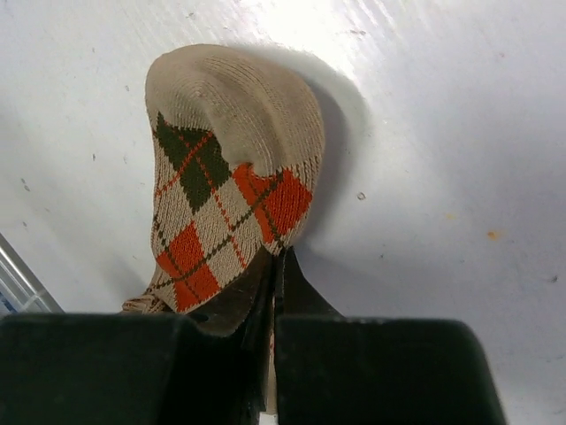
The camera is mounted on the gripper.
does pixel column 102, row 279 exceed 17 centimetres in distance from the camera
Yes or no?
yes
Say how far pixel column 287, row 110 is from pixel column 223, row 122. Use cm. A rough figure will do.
about 2 centimetres
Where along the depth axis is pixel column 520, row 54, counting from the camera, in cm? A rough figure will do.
about 9 centimetres
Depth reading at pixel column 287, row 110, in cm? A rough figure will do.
about 11 centimetres
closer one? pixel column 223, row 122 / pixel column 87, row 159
pixel column 223, row 122
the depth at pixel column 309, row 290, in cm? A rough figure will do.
about 9 centimetres
